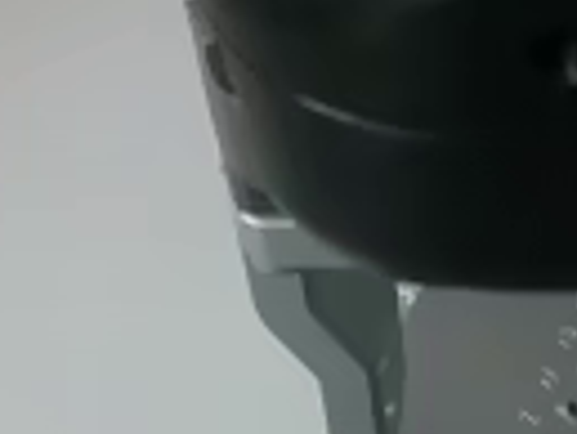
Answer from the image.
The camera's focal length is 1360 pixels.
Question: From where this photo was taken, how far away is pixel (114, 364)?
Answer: 403 millimeters

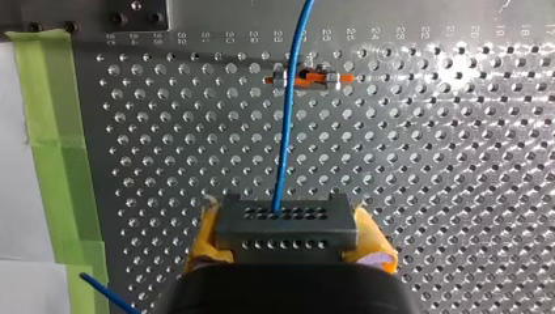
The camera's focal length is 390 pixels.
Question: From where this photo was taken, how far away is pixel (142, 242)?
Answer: 380 millimeters

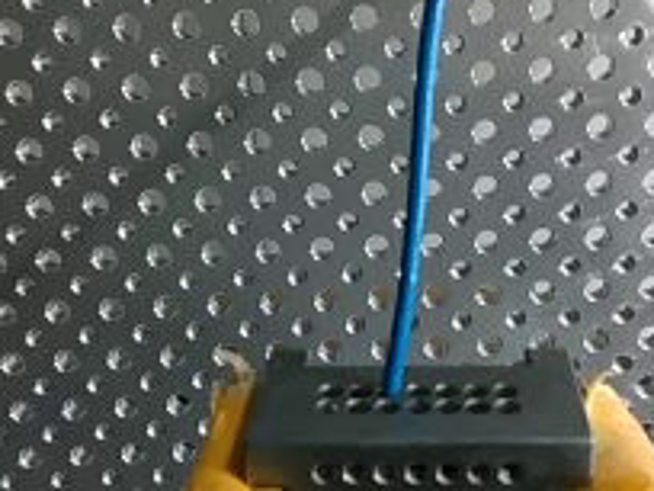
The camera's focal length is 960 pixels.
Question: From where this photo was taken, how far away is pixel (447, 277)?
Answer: 351 millimeters

